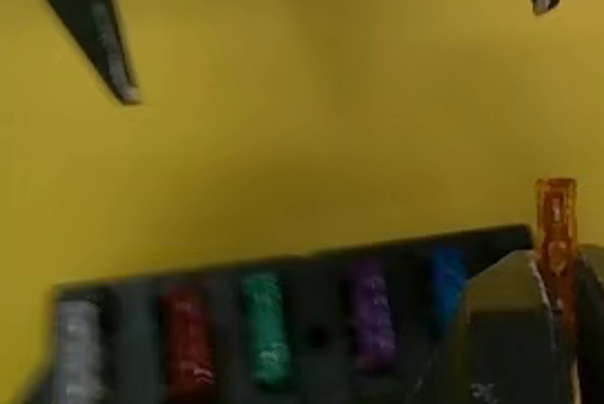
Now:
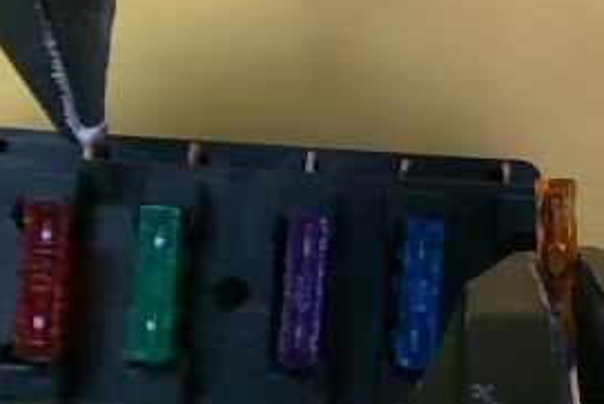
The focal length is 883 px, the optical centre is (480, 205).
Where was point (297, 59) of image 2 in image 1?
[213, 165]
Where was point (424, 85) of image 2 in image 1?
[316, 162]
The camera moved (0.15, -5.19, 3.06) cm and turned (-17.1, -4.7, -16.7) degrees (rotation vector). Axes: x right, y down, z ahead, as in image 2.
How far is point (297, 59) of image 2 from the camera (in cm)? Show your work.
Same point in image 1: (213, 165)
Lens distortion: small
With the camera's turn undone = (213, 165) rotated by (17.1, 4.7, 16.7) degrees = (337, -174)
Parallax in y = -174 − 59 = -233 px
Pixels from centre = -174 − 205 = -379 px
Depth = (focal length × move down − pixels from centre × move ahead) / parallax = (883 × (-5.19) − (-379) × 3.06) / (-233) = (-4582.77 − (-1159.74)) / (-233) = -3423.03 / (-233) = 14.7 cm
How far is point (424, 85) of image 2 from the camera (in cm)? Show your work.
Same point in image 1: (316, 162)
Lens distortion: small
With the camera's turn undone = (316, 162) rotated by (17.1, 4.7, 16.7) degrees = (441, -147)
Parallax in y = -147 − 85 = -232 px
Pixels from centre = -147 − 205 = -352 px
Depth = (focal length × move down − pixels from centre × move ahead) / parallax = (883 × (-5.19) − (-352) × 3.06) / (-232) = (-4582.77 − (-1077.12)) / (-232) = -3505.65 / (-232) = 15.1 cm
